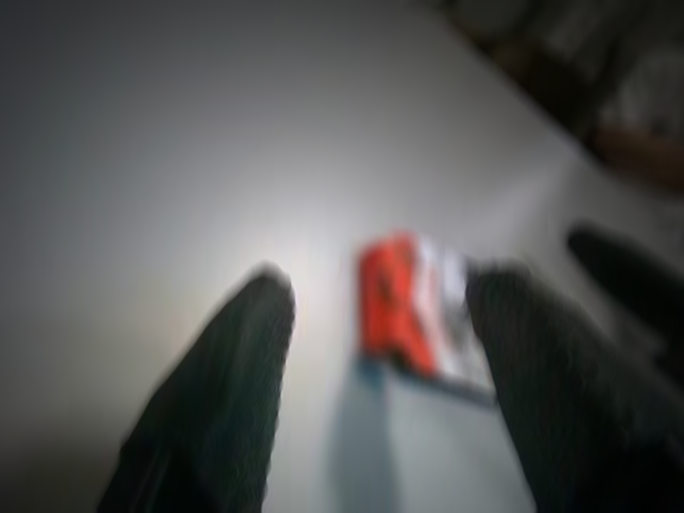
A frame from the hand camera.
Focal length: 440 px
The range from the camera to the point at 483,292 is 10.1 cm.
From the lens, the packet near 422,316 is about 16.6 cm away.
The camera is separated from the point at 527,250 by 30.1 cm.
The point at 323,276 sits 17.5 cm from the camera.
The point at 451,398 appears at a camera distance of 17.1 cm.
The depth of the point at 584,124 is 99.3 cm.
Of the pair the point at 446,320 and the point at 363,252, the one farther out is the point at 363,252.
